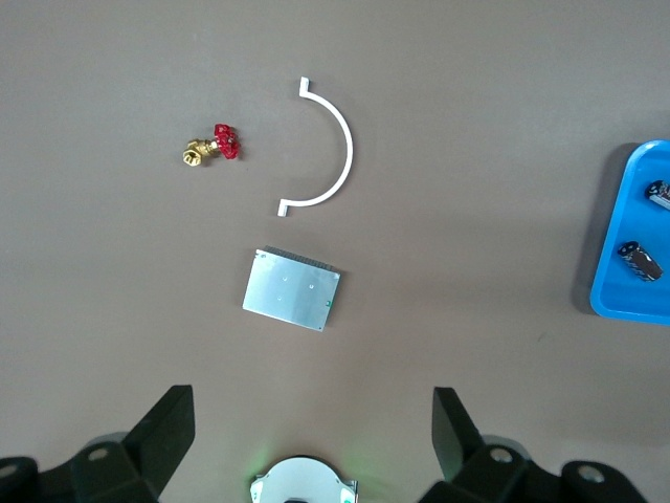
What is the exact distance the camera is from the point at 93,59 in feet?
1.91

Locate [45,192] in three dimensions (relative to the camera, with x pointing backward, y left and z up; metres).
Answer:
(-0.631, 0.460, 0.100)

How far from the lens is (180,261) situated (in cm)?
65.0

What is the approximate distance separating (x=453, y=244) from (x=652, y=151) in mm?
299

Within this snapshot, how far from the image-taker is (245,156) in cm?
60.7

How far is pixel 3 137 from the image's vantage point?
61.3 centimetres

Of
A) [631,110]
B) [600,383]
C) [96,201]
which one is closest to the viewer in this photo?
[631,110]

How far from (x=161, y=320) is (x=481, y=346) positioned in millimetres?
532

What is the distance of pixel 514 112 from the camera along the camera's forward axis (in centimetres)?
57.8

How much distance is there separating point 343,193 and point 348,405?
0.36 metres

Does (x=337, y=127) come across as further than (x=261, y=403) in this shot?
No

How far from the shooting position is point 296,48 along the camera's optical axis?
568 millimetres

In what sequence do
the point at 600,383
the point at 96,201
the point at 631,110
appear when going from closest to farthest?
the point at 631,110 → the point at 96,201 → the point at 600,383

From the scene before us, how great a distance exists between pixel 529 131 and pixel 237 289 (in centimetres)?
50.4

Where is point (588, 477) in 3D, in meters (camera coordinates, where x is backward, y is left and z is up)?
(-0.094, -0.059, -0.052)

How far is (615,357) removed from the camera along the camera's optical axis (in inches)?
26.05

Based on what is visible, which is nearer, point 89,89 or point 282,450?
point 89,89

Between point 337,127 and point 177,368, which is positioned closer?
point 337,127

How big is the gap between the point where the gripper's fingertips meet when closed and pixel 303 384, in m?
0.56

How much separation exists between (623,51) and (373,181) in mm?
383

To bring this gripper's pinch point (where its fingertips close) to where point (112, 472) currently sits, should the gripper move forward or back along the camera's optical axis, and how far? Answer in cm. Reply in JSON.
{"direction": "back", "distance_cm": 6.7}

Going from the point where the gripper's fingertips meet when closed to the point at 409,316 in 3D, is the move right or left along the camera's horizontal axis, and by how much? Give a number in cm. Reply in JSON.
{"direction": "right", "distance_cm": 12.6}

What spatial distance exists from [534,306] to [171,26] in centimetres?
68.7

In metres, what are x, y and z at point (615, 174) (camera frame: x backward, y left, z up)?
(-0.592, -0.408, 0.120)

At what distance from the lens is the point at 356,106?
0.58m

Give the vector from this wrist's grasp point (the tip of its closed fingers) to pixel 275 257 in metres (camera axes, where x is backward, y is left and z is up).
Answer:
(-0.439, 0.082, 0.060)

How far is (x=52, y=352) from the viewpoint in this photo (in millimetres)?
698
